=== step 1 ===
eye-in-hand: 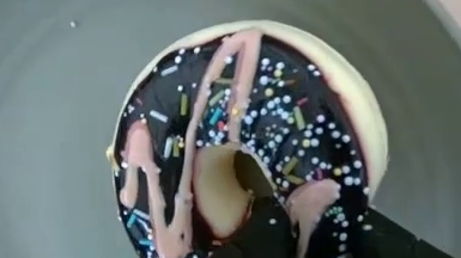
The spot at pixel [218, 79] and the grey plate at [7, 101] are nine centimetres apart.
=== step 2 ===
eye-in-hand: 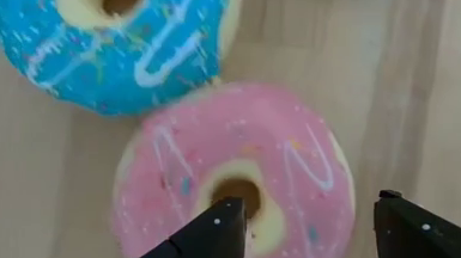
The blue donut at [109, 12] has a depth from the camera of fourteen centimetres.
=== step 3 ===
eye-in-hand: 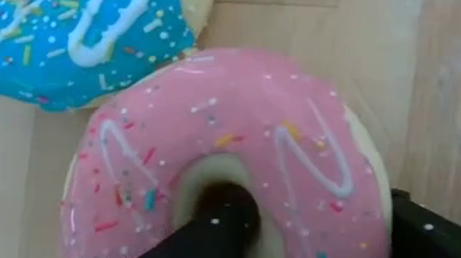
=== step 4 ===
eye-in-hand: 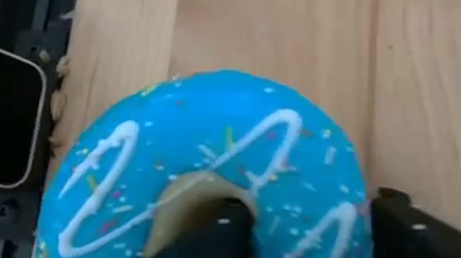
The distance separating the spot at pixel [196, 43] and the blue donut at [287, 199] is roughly six centimetres.
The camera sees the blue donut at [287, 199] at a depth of eight centimetres.
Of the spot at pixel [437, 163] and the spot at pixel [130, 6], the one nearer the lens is the spot at pixel [437, 163].
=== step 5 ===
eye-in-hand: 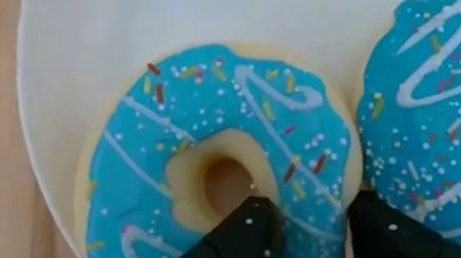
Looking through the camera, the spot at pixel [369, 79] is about nine centimetres away.
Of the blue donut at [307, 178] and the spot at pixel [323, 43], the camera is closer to the blue donut at [307, 178].
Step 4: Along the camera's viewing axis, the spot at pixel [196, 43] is twelve centimetres out.
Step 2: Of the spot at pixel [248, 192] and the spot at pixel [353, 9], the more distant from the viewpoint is the spot at pixel [353, 9].
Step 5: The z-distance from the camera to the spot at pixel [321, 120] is nine centimetres.
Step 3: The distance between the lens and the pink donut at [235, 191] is nine centimetres.
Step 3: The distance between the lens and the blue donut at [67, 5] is ten centimetres.
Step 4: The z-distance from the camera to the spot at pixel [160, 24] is thirteen centimetres.
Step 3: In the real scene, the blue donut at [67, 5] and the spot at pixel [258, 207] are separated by six centimetres, point to point.
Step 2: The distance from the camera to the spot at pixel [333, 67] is fifteen centimetres.
